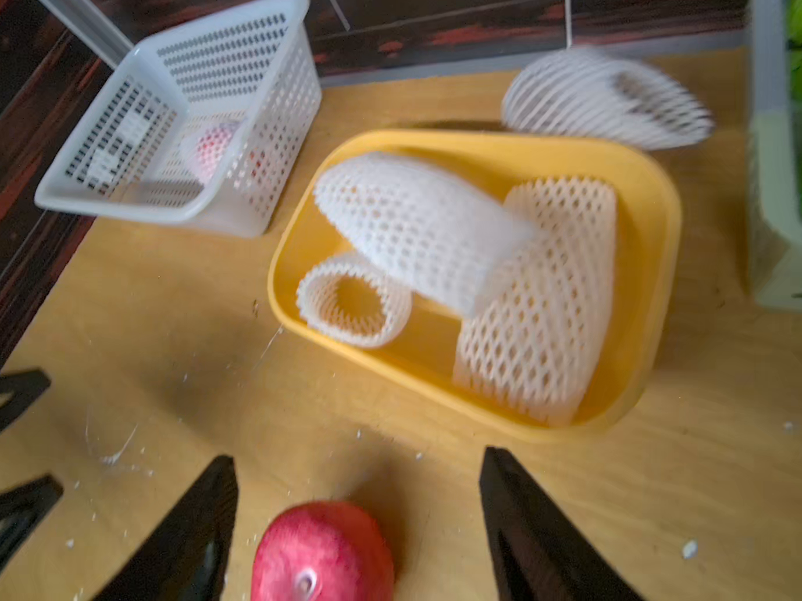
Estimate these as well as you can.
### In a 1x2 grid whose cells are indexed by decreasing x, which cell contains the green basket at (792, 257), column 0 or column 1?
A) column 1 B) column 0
B

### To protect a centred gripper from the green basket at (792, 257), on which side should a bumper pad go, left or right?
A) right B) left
A

